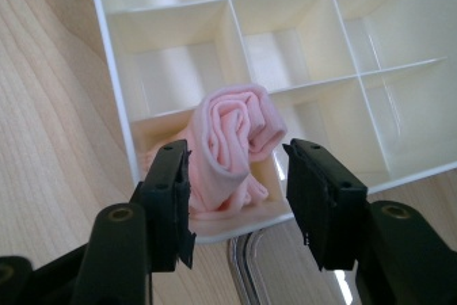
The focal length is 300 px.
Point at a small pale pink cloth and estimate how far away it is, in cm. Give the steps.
Location: (232, 133)
Endpoints: (213, 92), (249, 203)
Size in pixels = sqrt((249 - 213)^2 + (203 - 92)^2) = 117 px
Physical size ≈ 5.6 cm
Depth = focal length * physical size / size in pixels = 300 * 5.6 / 117 = 14.4 cm
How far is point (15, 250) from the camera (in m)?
0.170
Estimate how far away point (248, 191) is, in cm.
14.5
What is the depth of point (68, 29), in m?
0.195
